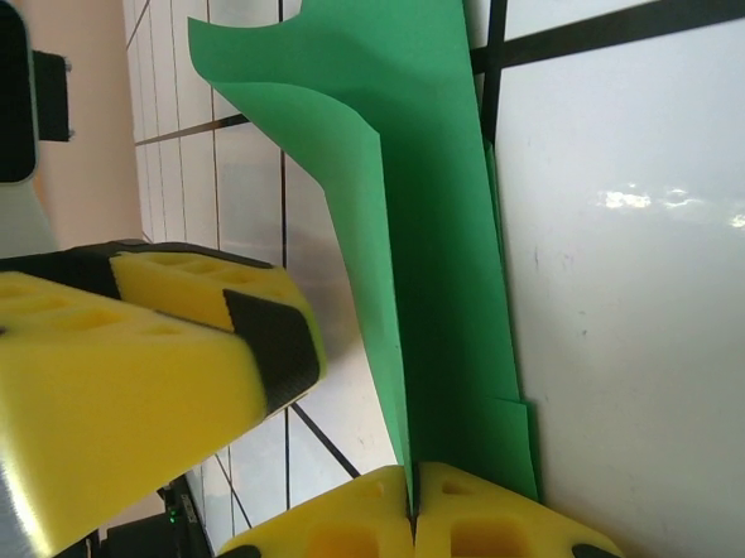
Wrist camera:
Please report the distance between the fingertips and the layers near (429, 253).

45 mm

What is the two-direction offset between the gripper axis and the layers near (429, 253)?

3 mm right; 40 mm up

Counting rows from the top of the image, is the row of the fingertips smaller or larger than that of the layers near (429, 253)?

larger

